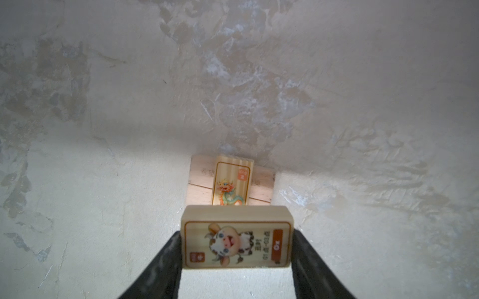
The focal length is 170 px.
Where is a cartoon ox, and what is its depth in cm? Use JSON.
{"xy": [230, 243], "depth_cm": 9.0}
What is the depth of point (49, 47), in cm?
18.7
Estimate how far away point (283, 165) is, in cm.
15.2
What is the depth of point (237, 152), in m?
0.158
